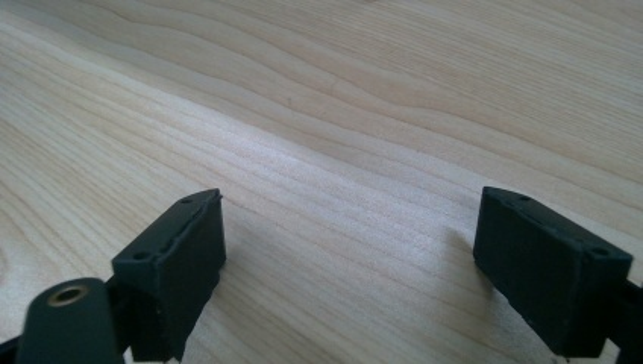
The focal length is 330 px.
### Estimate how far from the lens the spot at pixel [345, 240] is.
about 4.5in

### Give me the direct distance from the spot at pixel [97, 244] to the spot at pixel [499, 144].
about 6.0in

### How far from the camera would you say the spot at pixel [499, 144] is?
about 5.3in

